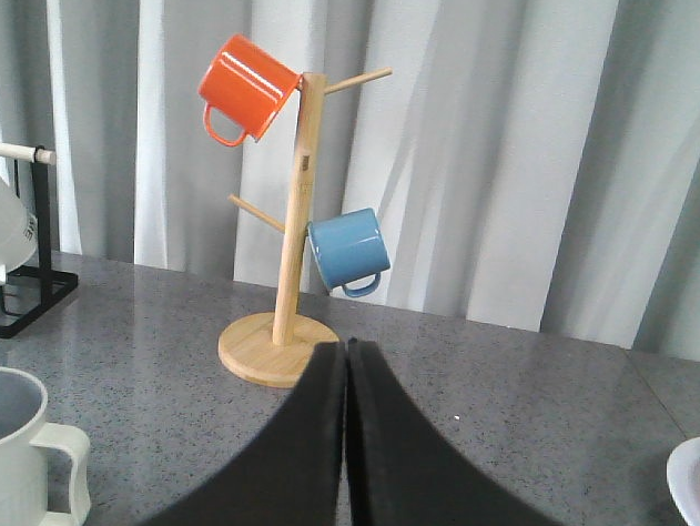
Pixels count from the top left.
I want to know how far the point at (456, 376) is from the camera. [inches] It's about 23.2 inches away.
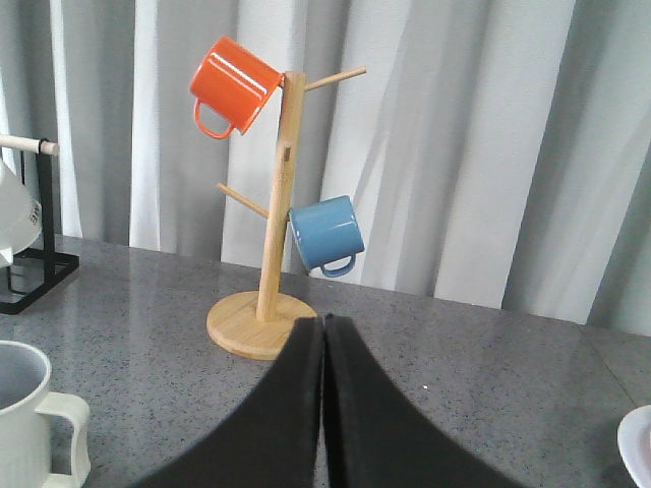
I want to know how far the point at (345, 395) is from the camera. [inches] It's about 3.1 inches away.
